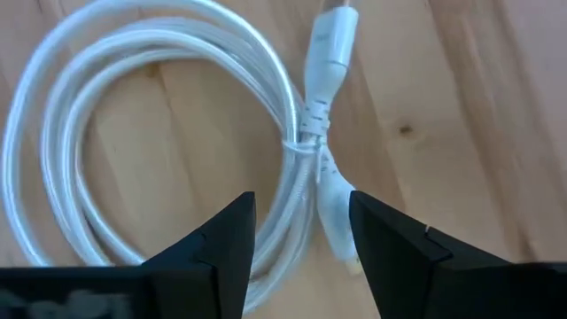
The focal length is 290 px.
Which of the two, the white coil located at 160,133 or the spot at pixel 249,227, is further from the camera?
Between the white coil located at 160,133 and the spot at pixel 249,227, the more distant from the lens is the white coil located at 160,133.
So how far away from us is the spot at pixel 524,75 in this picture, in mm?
In this image, the depth of the spot at pixel 524,75 is roughly 108 millimetres.
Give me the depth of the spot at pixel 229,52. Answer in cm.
Along the camera's viewing axis, the spot at pixel 229,52 is 11.7 centimetres out.
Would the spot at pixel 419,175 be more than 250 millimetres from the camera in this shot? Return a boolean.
false
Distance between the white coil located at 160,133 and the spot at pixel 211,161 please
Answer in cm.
Between the white coil located at 160,133 and the spot at pixel 211,161, the distance is 3.0 centimetres.
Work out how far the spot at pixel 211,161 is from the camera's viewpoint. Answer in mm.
The spot at pixel 211,161 has a depth from the camera of 138 millimetres.
